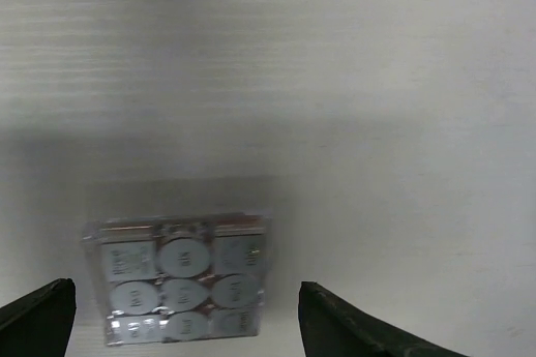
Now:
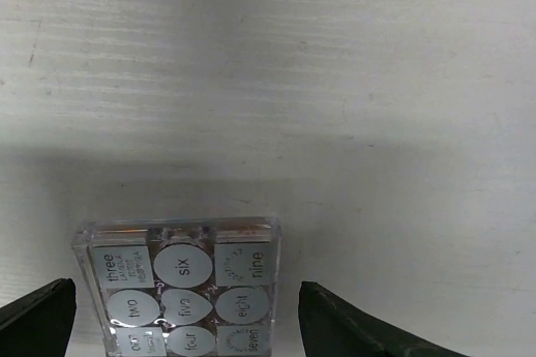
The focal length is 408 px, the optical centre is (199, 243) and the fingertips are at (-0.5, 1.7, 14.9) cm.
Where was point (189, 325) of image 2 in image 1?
[186, 311]
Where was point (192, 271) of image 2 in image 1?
[193, 262]
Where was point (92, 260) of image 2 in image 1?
[100, 256]
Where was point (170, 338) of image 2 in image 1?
[167, 324]
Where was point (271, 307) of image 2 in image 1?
[261, 292]
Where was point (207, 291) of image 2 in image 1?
[204, 279]
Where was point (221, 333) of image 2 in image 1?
[215, 317]
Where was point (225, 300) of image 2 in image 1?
[220, 287]
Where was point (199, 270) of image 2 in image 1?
[199, 261]
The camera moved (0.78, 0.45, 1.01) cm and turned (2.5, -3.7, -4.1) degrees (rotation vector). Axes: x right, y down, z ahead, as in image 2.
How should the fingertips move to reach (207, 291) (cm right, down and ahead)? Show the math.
Same point in image 1: (204, 279)
Lens distortion: small
Without the rotation = (204, 279) rotated by (-2.5, 3.7, 4.1) degrees = (227, 298)
Disparity in x = 227 − 207 = 20 px
Pixels from centre = 227 − 199 = 28 px
Depth = (focal length × move right − pixels from centre × move ahead) ÷ disparity = (408 × 0.78 − 28 × 1.01) ÷ 20 = (318.24 − 28.28) ÷ 20 = 289.96 ÷ 20 = 14.5 cm
Right of the camera = (x − centre x) × depth ÷ focal length = (207 − 199) × 14.5 ÷ 408 = 0.3 cm
Down from the camera = (y − centre y) × depth ÷ focal length = (291 − 243) × 14.5 ÷ 408 = 1.7 cm
Offset = (right, down, depth) − fingertips = (0.3, 1.7, 14.5) − (-0.5, 1.7, 14.9) = (0.8, 0.0, -0.4) cm
Is that point where the fingertips would close? yes
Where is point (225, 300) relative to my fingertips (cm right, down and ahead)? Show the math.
Same point in image 1: (220, 287)
Lens distortion: small
Without the rotation = (220, 287) rotated by (-2.5, 3.7, 4.1) degrees = (243, 308)
Disparity in x = 243 − 225 = 18 px
Pixels from centre = 243 − 199 = 44 px
Depth = (focal length × move right − pixels from centre × move ahead) ÷ disparity = (408 × 0.78 − 44 × 1.01) ÷ 18 = (318.24 − 44.44) ÷ 18 = 273.8 ÷ 18 = 15.2 cm
Right of the camera = (x − centre x) × depth ÷ focal length = (225 − 199) × 15.2 ÷ 408 = 1.0 cm
Down from the camera = (y − centre y) × depth ÷ focal length = (300 − 243) × 15.2 ÷ 408 = 2.1 cm
Offset = (right, down, depth) − fingertips = (1.0, 2.1, 15.2) − (-0.5, 1.7, 14.9) = (1.5, 0.4, 0.3) cm
Is that point where the fingertips would close? yes
